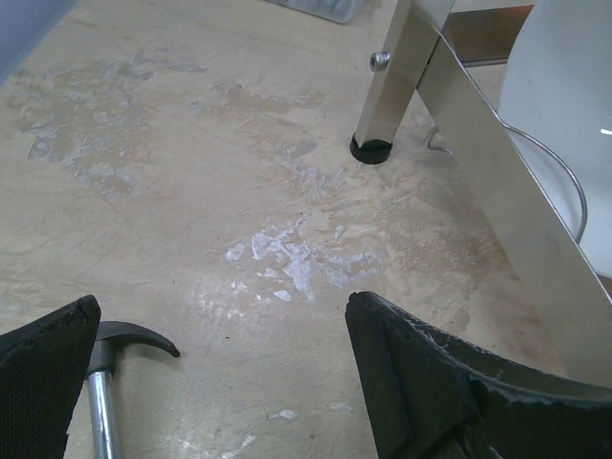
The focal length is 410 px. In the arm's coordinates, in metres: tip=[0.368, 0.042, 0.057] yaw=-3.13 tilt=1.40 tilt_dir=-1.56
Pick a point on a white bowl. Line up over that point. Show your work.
White bowl: at (576, 87)
Spot straight below the gripper: (235, 341)
Error right in the image: about 0.142 m
Error up in the image: about 0.081 m
Image right, in the arm's axes = (cos(yaw), sin(yaw)) = (cos(-3.13), sin(-3.13)) = (-1.000, -0.012)
Image up, in the arm's axes = (-sin(yaw), cos(yaw)) = (0.012, -1.000)
Move = error right * image right + error up * image up = 0.142 * (-1.000, -0.012) + 0.081 * (0.012, -1.000) = (-0.141, -0.083) m
Goal = tip + move = (0.368, 0.042) + (-0.141, -0.083) = (0.227, -0.041) m
Length of the move = sqrt((-0.141)^2 + (-0.083)^2) = 0.164 m
Lined up before moving (within 0.02 m)? 0.164 >= 0.02, so no
